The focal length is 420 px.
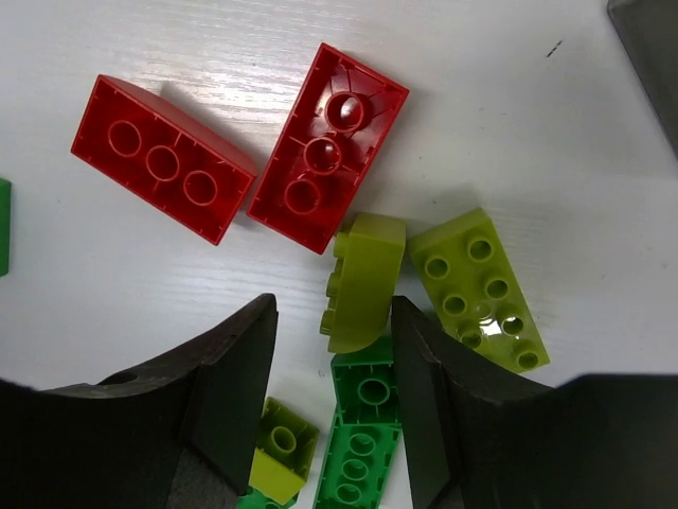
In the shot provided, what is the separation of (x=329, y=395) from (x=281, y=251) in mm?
74

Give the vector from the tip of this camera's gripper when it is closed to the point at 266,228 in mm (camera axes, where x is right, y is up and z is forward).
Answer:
(-29, 29, 26)

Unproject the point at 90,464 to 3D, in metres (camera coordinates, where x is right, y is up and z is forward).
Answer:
(-0.032, -0.026, 0.051)

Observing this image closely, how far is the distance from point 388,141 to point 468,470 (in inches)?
4.81

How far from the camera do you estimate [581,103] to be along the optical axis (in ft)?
0.478

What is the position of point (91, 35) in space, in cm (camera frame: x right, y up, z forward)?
(-9.9, 8.3, 15.9)

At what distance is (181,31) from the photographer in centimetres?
15.4

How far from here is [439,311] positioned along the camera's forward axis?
159 millimetres

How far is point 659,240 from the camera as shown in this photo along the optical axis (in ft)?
0.516

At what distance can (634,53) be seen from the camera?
13.6cm

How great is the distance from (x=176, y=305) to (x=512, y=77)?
0.170m

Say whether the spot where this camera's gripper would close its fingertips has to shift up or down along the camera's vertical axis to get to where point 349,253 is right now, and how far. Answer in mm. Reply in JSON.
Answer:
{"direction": "up", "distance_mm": 18}

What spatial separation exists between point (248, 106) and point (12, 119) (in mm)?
104

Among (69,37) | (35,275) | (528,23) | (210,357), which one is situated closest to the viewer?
(210,357)

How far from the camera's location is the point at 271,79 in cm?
15.6

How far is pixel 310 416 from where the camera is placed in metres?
0.204

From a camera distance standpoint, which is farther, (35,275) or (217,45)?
(35,275)

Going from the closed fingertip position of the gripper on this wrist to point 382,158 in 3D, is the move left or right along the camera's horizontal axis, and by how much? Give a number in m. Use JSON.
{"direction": "right", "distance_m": 0.019}

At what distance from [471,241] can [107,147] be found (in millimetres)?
136

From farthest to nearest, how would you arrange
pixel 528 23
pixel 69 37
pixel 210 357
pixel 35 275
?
pixel 35 275
pixel 69 37
pixel 528 23
pixel 210 357

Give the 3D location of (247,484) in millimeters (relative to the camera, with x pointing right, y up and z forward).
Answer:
(-28, -63, 112)

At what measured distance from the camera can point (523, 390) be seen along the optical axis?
2.71 inches

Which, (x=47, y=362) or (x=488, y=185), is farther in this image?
(x=47, y=362)

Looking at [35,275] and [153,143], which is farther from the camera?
[35,275]

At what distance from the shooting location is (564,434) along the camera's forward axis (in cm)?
3.7

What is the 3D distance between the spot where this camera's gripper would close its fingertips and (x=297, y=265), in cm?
3.6

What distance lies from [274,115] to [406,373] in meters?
0.107
